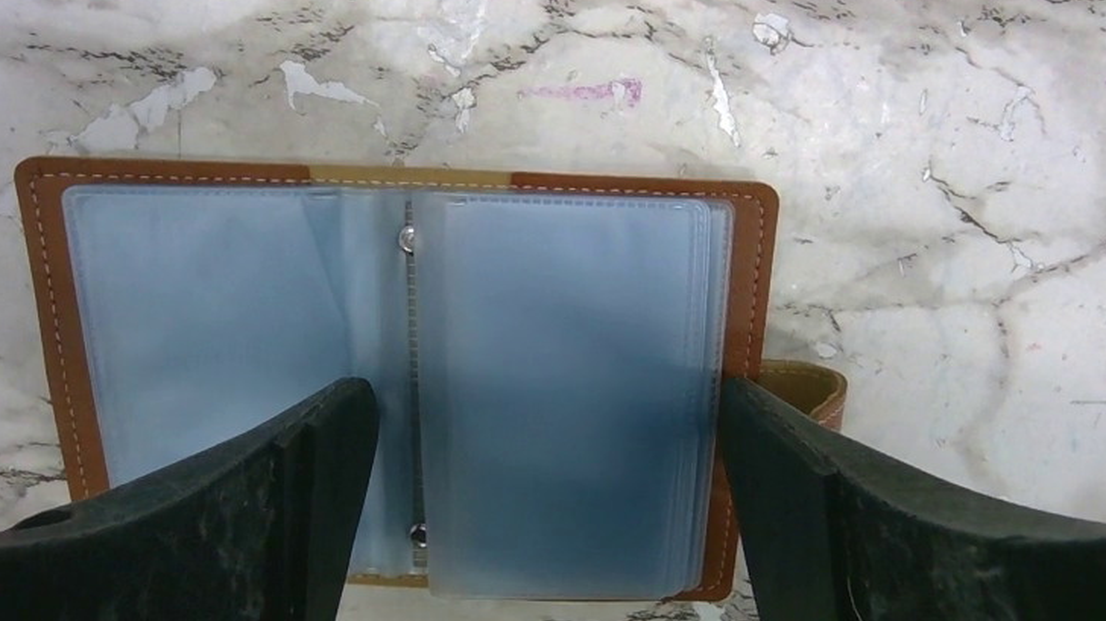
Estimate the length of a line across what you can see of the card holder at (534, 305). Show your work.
Actual span ~ 14.4 cm
Edges: (48, 369), (714, 392)
Span in the image = sqrt((714 - 48)**2 + (392 - 369)**2) = 666 px
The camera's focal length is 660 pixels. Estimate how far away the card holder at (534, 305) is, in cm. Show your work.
Distance = focal length * actual span / span in the image = 660 * 14.4 / 666 = 14.3 cm
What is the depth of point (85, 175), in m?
0.134
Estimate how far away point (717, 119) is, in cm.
14.4
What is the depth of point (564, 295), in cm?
13.5
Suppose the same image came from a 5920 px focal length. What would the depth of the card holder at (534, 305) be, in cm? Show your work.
Distance = focal length * actual span / span in the image = 5920 * 14.4 / 666 = 128.0 cm
